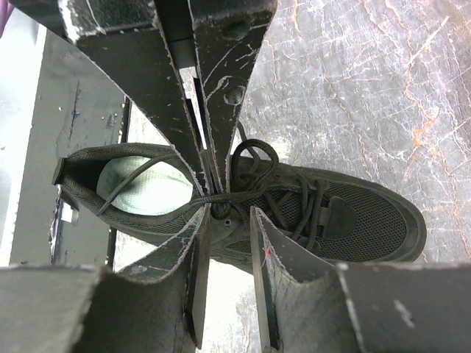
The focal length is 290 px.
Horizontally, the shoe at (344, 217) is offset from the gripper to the right.
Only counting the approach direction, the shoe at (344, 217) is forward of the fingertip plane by 0.026 m.
